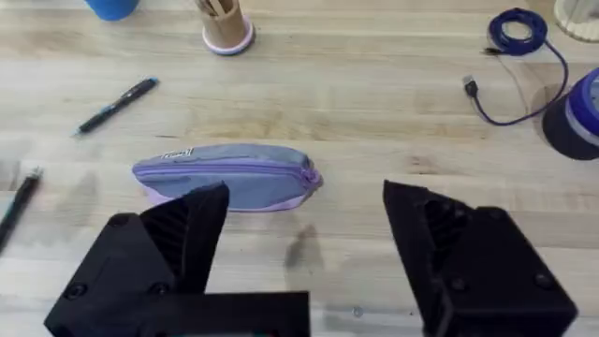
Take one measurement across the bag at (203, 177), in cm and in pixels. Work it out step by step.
Real size: about 22.8 cm
Endpoints: (136, 177), (322, 177)
Size in pixels = 322 - 136 = 186 px
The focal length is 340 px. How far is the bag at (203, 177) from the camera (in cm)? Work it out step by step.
Depth = focal length * real size / size in pixels = 340 * 22.8 / 186 = 41.7 cm
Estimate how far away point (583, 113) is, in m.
0.418
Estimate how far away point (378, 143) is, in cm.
48.7
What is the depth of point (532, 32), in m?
0.530
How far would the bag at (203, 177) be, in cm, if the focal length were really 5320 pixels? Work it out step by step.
Depth = focal length * real size / size in pixels = 5320 * 22.8 / 186 = 652.1 cm
